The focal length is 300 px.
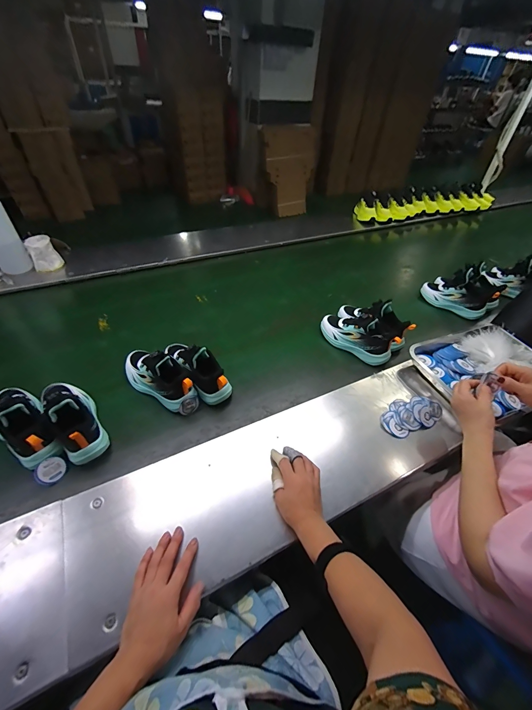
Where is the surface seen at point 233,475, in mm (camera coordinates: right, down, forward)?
(-61, 230, 565)

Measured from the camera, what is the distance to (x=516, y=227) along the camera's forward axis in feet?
5.60

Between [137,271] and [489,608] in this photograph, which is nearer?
[489,608]

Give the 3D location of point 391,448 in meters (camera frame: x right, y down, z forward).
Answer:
(0.262, 0.195, 0.620)

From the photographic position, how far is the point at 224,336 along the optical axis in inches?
33.52

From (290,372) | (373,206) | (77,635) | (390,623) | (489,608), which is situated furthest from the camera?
(373,206)

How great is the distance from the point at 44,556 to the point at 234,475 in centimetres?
31.7

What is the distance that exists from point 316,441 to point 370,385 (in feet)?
0.69

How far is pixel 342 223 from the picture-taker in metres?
2.00

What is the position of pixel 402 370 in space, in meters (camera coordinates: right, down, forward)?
(0.363, 0.042, 0.787)

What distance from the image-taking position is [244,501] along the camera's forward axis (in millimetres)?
532

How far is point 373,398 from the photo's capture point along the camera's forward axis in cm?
70.3

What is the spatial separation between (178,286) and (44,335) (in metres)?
0.42

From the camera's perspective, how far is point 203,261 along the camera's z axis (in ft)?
3.83

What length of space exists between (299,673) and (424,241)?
173.7 cm

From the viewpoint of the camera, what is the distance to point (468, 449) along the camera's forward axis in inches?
21.82

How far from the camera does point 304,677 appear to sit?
1.224 feet

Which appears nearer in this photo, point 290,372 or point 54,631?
point 54,631

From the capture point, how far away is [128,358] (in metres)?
0.74

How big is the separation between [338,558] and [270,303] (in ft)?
2.41

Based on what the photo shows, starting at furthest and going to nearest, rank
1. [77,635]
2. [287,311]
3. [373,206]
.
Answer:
[373,206] → [287,311] → [77,635]

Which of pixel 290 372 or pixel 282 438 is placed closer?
pixel 282 438

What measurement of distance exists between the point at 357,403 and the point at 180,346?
1.505 ft
